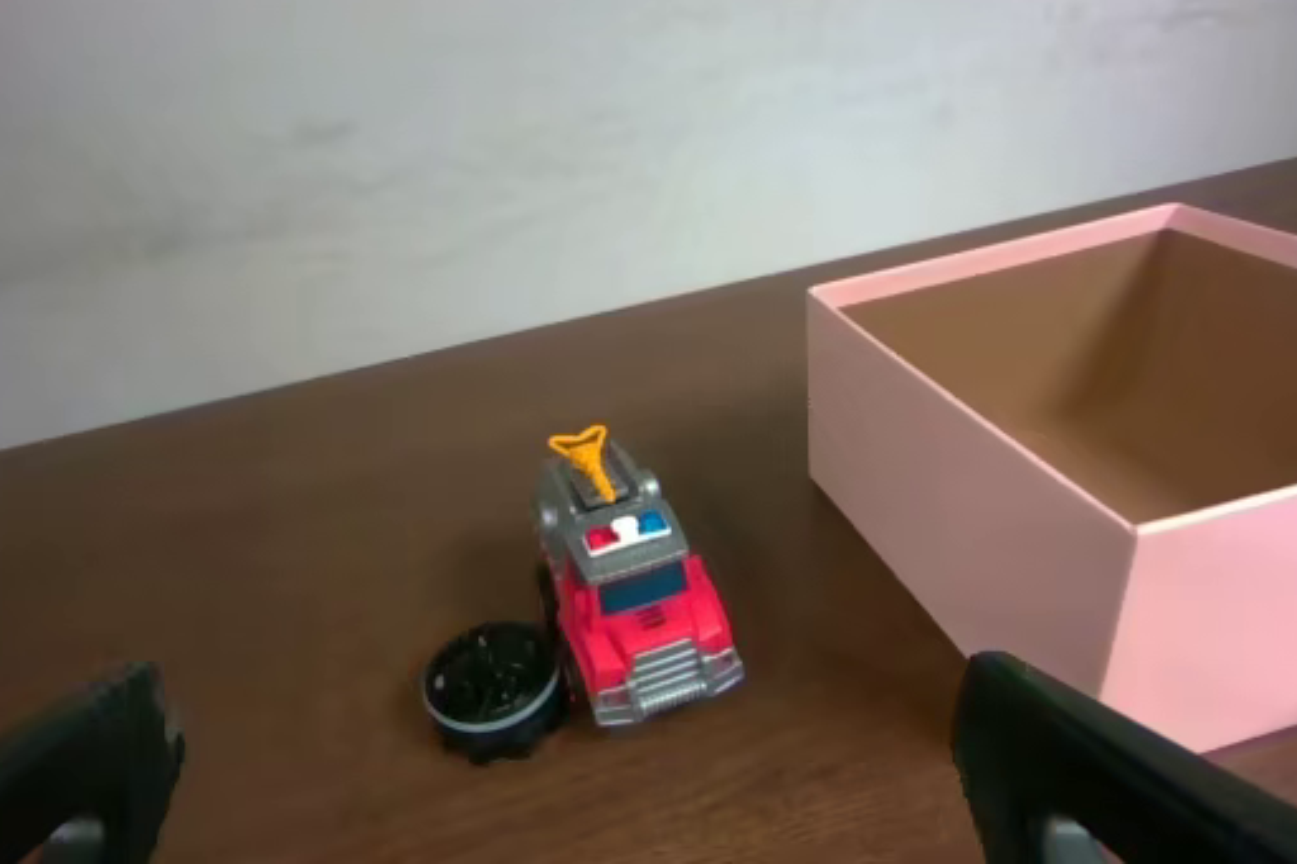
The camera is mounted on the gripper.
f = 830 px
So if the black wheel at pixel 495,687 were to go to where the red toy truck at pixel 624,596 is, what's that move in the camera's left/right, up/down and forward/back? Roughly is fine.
5 centimetres right, then 4 centimetres up, then 2 centimetres back

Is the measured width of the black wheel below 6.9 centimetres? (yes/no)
yes

